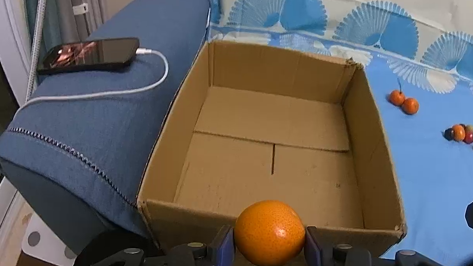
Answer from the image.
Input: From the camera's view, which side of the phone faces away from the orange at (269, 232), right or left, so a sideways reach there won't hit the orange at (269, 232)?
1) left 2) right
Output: 1) left
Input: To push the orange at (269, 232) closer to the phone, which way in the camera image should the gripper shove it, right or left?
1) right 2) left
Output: 2) left
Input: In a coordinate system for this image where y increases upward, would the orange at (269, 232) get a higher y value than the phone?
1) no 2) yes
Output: 1) no
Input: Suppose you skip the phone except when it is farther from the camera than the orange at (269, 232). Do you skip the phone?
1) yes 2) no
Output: 2) no
